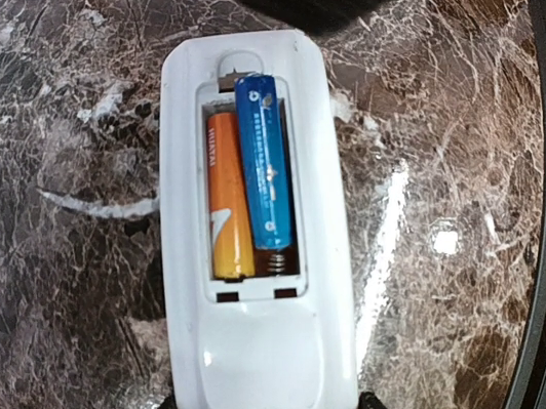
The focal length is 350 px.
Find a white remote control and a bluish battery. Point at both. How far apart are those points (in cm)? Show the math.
White remote control: pixel (262, 358), depth ≈ 7.9 cm
Bluish battery: pixel (262, 163), depth ≈ 8.4 cm
Gap in the image plane ≈ 4.6 cm
Depth gap = 8.4 - 7.9 = 0.5 cm
Straight-line distance = √(gap in the image plane² + depth gap²) = √(4.6² + 0.5²) = 4.6 cm
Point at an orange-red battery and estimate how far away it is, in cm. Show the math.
Position in the image: (230, 198)
Edges: (221, 113), (235, 278)
Size in the image = √((235 - 221)² + (278 - 113)²) = 166 px
Actual size ≈ 4.3 cm
Distance = focal length · actual size / size in the image = 350 · 4.3 / 166 = 9.1 cm
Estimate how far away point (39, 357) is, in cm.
9.7
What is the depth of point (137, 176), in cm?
10.7
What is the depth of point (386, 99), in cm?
11.3
